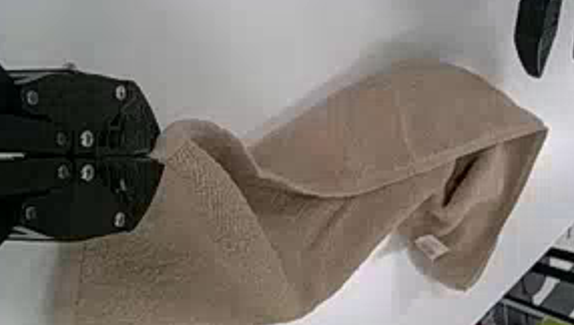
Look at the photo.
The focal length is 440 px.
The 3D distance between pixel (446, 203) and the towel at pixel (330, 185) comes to 15.0 cm.
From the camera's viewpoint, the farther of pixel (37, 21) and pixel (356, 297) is pixel (356, 297).
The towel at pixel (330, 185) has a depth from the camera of 34.2 cm.
